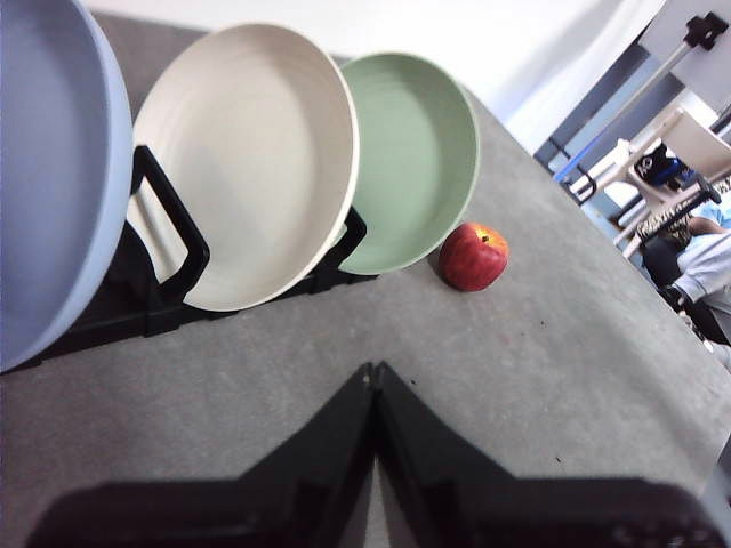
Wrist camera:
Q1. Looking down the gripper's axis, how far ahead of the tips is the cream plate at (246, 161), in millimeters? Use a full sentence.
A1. Only counting the approach direction, the cream plate at (246, 161) is forward of the fingertip plane by 288 mm.

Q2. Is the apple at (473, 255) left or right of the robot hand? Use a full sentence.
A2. The lateral correction needed for the apple at (473, 255) is to the right.

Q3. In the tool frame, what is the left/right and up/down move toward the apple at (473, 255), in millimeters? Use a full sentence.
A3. To line the gripper up with the apple at (473, 255) in its own frame, it should move 105 mm right and 103 mm down.

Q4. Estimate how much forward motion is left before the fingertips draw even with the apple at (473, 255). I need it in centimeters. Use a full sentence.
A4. Along where the gripper points, the separation between its tips and the apple at (473, 255) is 42.2 cm.

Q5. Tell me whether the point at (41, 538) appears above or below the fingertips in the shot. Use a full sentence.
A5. In the shot, the point at (41, 538) is below the fingertips.

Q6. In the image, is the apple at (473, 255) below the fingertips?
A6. No.

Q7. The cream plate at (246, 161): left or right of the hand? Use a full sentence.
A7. Horizontally, the cream plate at (246, 161) is offset from the gripper to the left.

